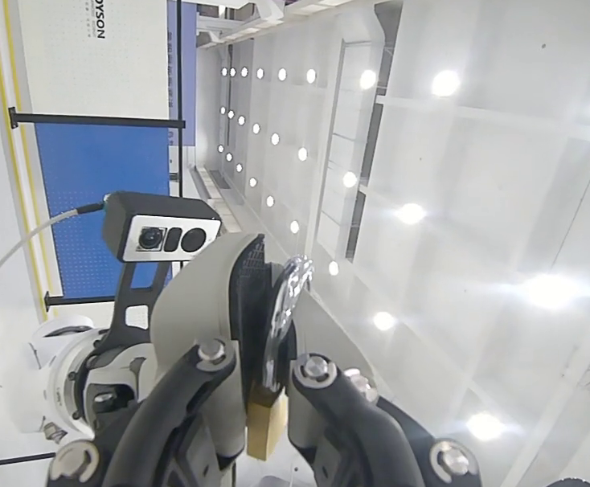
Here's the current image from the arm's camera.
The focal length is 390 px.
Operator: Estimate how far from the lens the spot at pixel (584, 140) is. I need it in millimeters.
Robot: Around 5343 mm.
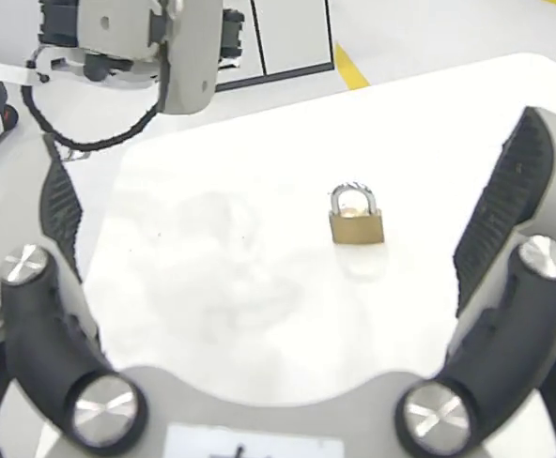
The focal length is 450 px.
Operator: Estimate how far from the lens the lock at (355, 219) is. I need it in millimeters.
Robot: Around 409 mm.
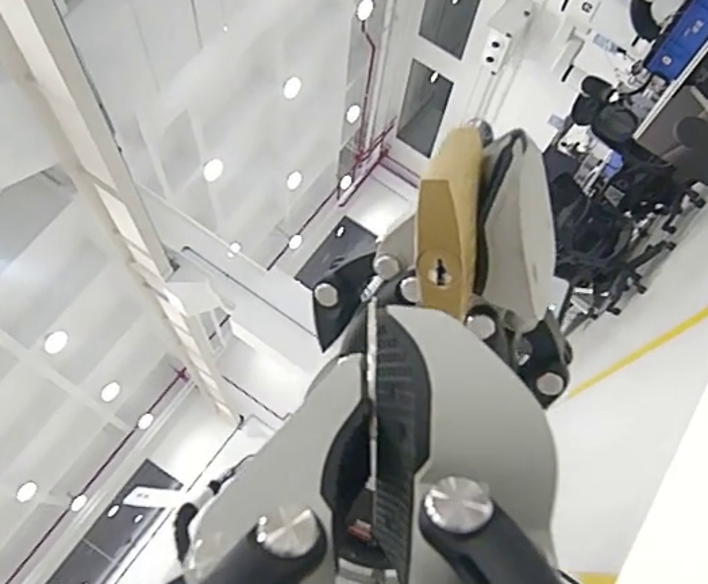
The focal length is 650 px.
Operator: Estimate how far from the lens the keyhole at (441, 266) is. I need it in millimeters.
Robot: Around 212 mm.
